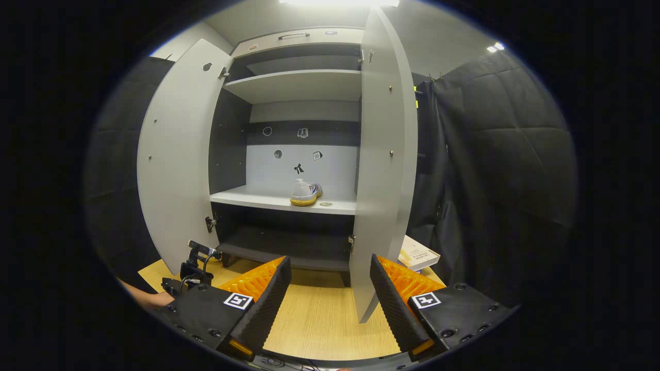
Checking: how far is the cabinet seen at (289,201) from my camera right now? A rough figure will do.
48 centimeters.

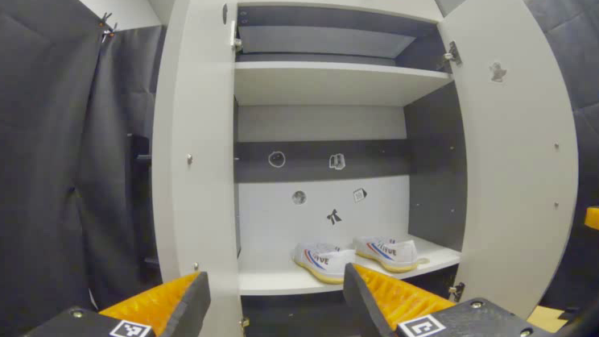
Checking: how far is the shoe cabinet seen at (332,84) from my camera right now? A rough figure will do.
58 centimeters.

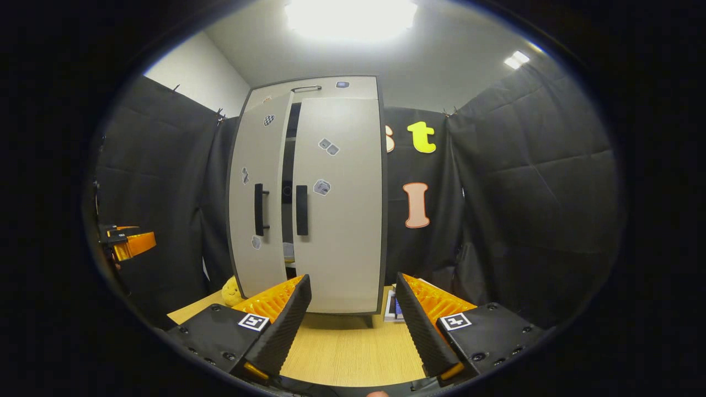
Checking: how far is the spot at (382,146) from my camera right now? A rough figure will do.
48 centimeters.

